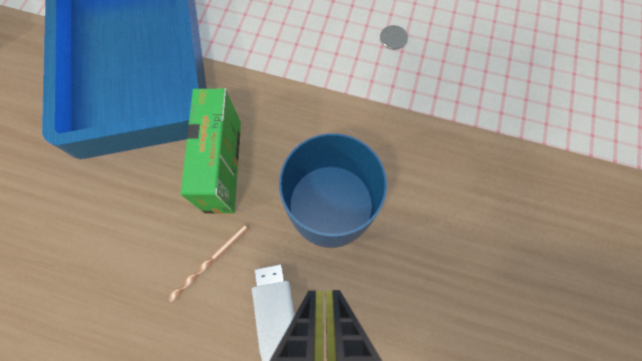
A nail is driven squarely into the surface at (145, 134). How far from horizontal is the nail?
around 0 degrees
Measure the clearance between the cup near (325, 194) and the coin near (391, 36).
around 0.094 m
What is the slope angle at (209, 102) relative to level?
around 0 degrees
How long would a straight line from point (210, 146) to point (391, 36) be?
around 0.148 m
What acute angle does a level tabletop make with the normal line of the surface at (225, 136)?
around 1 degree
